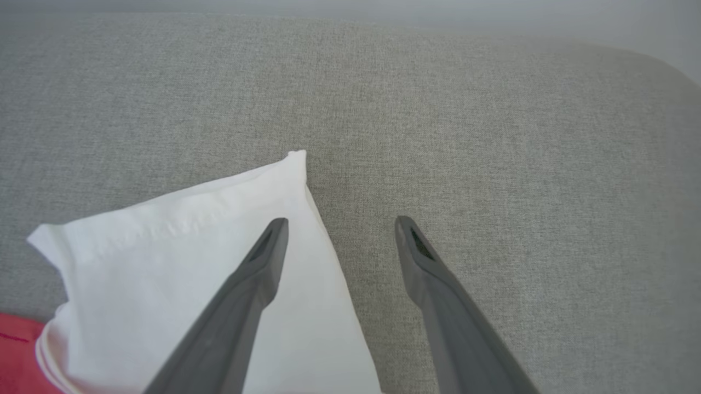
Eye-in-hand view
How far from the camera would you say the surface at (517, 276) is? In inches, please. about 5.5 inches
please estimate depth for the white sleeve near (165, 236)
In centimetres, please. about 13.8 centimetres
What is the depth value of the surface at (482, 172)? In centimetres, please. about 15.2 centimetres
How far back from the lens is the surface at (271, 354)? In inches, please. about 5.2 inches
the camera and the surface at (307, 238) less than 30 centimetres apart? yep
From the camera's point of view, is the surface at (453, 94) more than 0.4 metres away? nope
